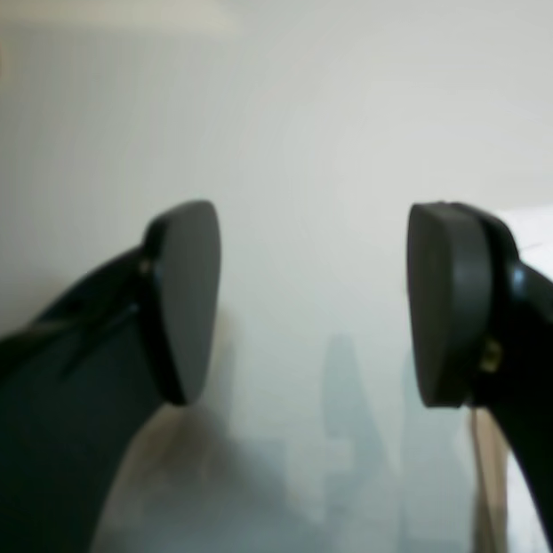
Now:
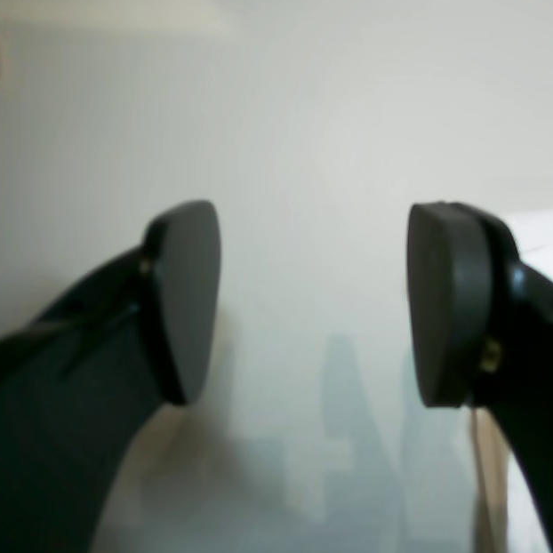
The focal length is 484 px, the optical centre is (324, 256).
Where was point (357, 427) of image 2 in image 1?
[357, 424]
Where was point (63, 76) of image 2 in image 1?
[63, 74]
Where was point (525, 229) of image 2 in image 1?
[524, 227]
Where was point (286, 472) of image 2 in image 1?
[286, 469]
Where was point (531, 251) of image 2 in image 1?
[529, 248]
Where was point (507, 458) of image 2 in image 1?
[506, 458]
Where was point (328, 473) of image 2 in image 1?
[328, 470]
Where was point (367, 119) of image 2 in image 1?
[366, 117]
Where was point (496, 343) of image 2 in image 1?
on the gripper
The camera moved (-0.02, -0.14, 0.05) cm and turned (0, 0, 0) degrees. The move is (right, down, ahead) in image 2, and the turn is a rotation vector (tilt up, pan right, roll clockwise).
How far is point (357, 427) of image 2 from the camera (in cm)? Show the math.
Match in image 1: (357, 424)
Lens distortion: small
Corrected for the turn = (357, 424) rotated by (0, 0, 0) degrees = (357, 424)
Shift in y = 424 - 427 = -3 px, too small to triangulate
Estimated depth ≈ 23.9 cm
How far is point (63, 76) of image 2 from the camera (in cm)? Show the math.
Match in image 1: (63, 74)
Lens distortion: small
Corrected for the turn = (63, 74) rotated by (0, 0, 0) degrees = (63, 74)
Shift in y = 74 - 76 = -2 px, too small to triangulate
Estimated depth ≈ 35.2 cm
